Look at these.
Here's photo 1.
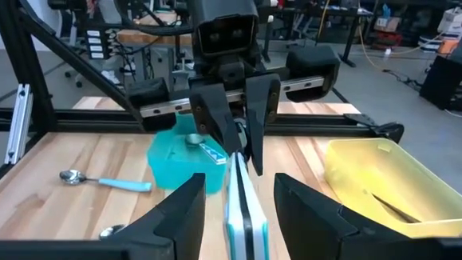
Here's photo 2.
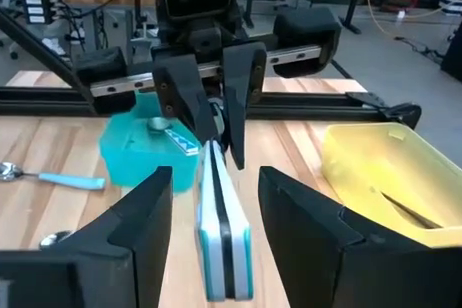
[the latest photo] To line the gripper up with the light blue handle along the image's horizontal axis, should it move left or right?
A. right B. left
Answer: B. left
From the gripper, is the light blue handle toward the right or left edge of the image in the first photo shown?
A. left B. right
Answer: A. left
